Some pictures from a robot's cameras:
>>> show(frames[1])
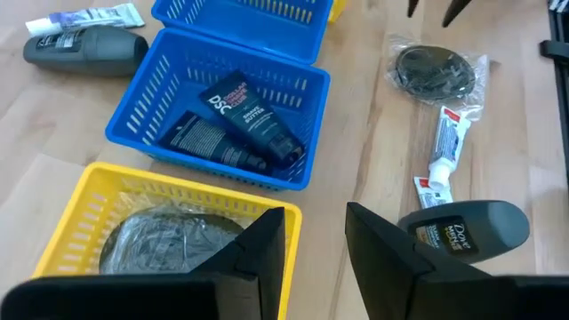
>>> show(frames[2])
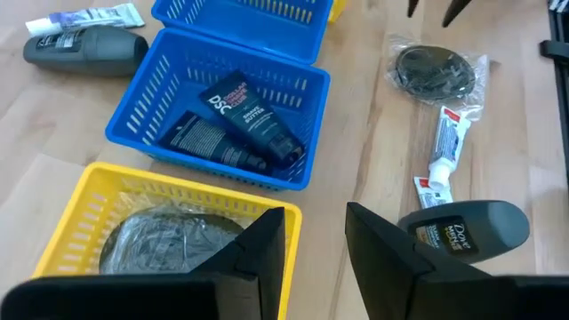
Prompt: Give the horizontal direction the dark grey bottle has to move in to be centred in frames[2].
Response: Right.

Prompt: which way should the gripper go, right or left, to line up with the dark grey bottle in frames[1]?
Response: Left.

